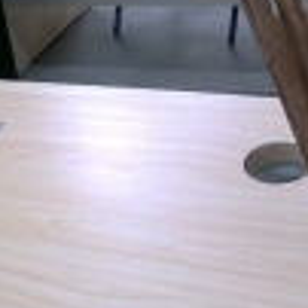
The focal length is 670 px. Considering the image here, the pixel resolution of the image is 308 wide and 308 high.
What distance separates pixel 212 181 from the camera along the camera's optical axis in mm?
468

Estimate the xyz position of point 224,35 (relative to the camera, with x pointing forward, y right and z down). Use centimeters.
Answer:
(215.0, 22.4, -37.8)

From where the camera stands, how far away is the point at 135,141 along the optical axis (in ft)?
1.724

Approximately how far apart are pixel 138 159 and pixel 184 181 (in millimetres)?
48

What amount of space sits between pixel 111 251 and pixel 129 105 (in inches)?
7.09

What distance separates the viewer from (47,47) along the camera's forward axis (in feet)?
7.511

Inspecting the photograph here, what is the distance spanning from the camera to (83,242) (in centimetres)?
43.6

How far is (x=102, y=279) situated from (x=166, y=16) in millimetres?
2005

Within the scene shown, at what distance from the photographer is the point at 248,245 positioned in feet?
1.341

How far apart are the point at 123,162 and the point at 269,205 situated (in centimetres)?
12.4

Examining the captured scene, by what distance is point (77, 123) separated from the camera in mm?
563

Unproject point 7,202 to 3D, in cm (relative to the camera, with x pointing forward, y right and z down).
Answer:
(48.6, -10.8, 3.6)

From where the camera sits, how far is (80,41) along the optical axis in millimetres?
2288

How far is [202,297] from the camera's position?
0.381m

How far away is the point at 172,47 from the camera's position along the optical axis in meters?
2.140

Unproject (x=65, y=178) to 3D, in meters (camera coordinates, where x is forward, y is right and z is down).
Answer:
(0.500, -0.067, 0.019)
